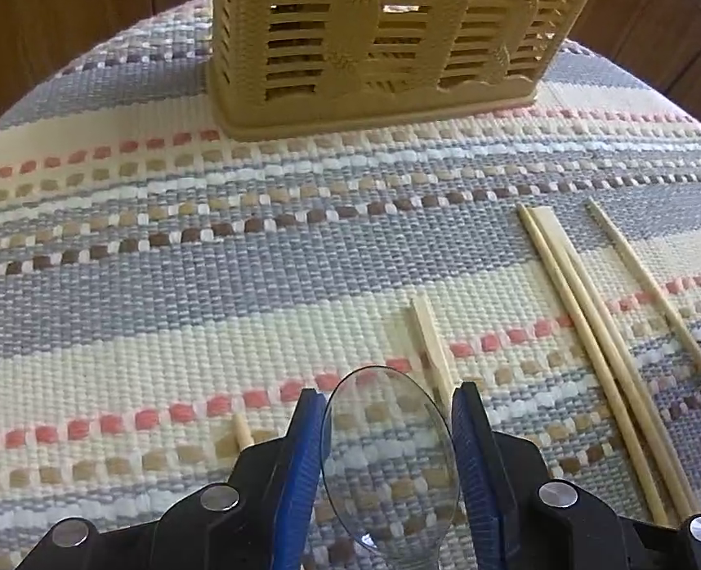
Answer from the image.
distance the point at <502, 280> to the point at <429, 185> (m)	0.06
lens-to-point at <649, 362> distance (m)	0.20
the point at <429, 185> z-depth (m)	0.22
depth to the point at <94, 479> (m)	0.14
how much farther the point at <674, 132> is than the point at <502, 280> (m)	0.09
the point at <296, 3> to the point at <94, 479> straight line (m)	0.18
